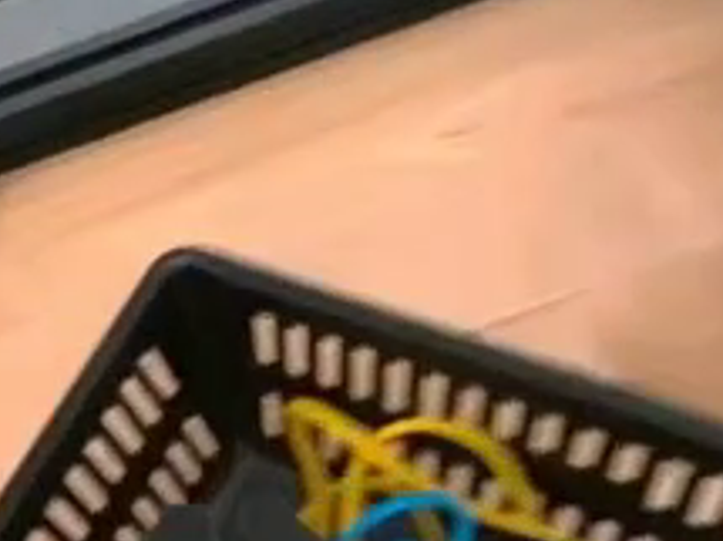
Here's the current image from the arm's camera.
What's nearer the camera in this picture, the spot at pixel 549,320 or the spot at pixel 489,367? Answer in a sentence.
Comparing how far the spot at pixel 549,320 and the spot at pixel 489,367 are from the camera, the nearer is the spot at pixel 489,367.
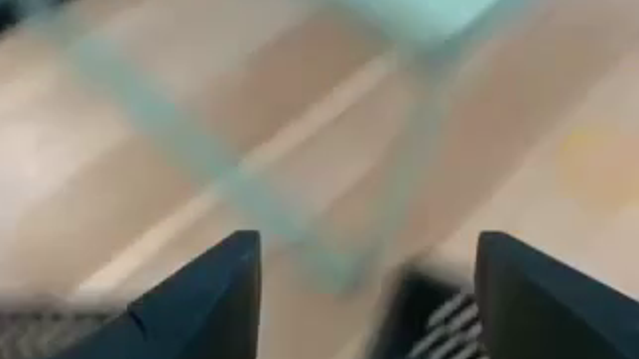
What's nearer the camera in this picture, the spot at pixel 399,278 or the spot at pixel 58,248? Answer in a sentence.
Comparing how far the spot at pixel 399,278 and the spot at pixel 58,248 are from the camera, the nearer is the spot at pixel 399,278.
